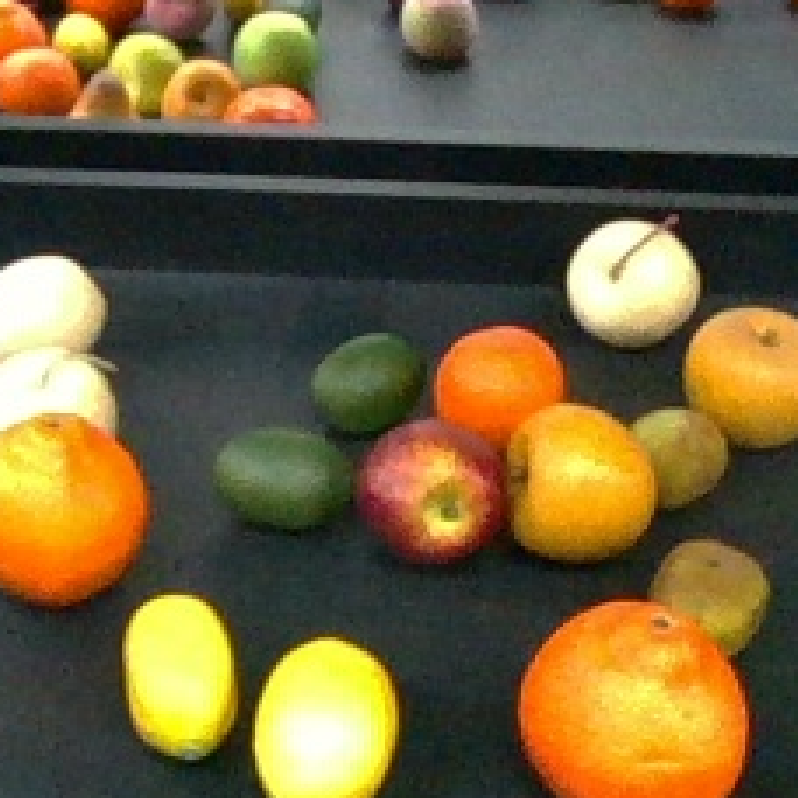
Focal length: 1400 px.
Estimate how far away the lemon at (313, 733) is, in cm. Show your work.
Real size ~ 6.3 cm
Edges: (257, 733), (397, 733)
Apparent size = 397 - 257 = 140 px
Depth = focal length * real size / apparent size = 1400 * 6.3 / 140 = 63.0 cm
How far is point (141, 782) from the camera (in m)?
0.647
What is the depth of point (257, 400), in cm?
92.4
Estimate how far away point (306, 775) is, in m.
0.607
